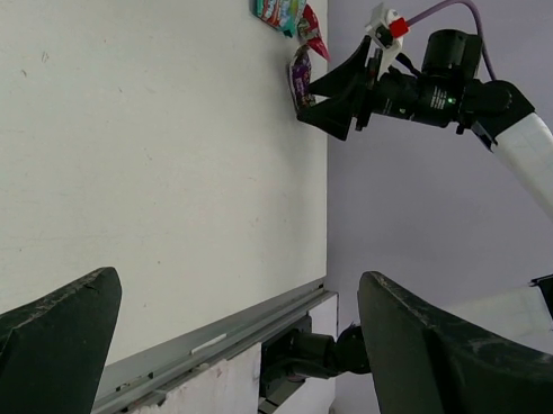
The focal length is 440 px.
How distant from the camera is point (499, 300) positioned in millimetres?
530

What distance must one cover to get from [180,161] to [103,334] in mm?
279

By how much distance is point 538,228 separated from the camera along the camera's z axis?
2.569 ft

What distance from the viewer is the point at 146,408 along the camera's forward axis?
339mm

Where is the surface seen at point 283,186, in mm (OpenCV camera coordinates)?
(9, -29, 635)

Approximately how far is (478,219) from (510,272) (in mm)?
108

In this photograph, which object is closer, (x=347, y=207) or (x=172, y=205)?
(x=172, y=205)

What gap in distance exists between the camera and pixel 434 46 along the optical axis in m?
0.590

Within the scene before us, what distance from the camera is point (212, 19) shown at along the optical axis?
449 mm

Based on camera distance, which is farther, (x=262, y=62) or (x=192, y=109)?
(x=262, y=62)

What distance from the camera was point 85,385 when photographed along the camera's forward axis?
11.6 centimetres

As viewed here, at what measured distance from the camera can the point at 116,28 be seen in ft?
1.047

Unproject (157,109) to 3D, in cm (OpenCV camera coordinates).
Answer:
(-9.9, -8.0, 36.4)

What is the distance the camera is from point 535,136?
0.537 m

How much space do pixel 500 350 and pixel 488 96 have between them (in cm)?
54.8

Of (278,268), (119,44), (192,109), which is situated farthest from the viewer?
(278,268)

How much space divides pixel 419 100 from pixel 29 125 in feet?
1.577

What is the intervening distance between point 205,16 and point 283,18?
18.4cm

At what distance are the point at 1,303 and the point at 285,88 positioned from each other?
49.7 centimetres

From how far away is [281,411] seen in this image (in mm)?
651

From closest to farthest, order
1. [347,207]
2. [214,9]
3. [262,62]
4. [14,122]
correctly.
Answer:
[14,122]
[214,9]
[262,62]
[347,207]

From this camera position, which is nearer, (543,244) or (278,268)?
(278,268)

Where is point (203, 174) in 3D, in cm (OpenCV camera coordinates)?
(-7.1, -3.1, 43.0)
